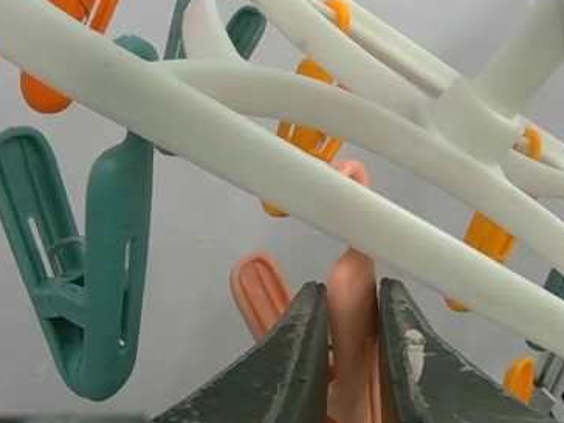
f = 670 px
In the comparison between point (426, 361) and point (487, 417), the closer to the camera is point (487, 417).
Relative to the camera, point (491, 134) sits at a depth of 0.17m.
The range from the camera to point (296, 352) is 0.10m.
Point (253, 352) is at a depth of 0.10m.
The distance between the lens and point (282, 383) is 0.09m.
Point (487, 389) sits 0.08m from the camera.
